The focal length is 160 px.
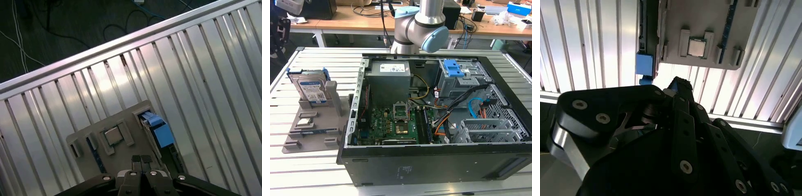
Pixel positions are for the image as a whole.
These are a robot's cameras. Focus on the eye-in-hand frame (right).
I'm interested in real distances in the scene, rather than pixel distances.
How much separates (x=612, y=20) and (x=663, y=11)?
5.82 inches

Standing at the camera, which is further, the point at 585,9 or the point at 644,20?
the point at 585,9

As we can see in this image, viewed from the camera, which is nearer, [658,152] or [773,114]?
[658,152]

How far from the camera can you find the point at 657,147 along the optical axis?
0.250ft

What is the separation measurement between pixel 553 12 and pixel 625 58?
0.16 meters

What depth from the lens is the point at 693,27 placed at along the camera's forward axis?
1.039ft

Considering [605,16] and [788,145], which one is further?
[788,145]

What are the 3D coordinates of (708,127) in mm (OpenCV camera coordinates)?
(23, 19, 99)

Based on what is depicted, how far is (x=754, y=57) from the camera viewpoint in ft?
1.15

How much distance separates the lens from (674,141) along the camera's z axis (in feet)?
0.24

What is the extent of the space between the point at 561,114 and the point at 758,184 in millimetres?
100

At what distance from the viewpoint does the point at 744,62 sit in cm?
35.7

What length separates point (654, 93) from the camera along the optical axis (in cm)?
11.0

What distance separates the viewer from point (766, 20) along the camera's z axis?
12.31 inches

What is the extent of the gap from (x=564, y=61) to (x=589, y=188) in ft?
1.33

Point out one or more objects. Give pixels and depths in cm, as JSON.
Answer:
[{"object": "small square processor chip", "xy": [695, 46], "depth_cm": 32.8}]

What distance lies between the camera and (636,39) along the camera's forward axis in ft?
1.12

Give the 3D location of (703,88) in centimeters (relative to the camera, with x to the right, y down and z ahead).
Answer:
(8.0, -2.1, 39.5)
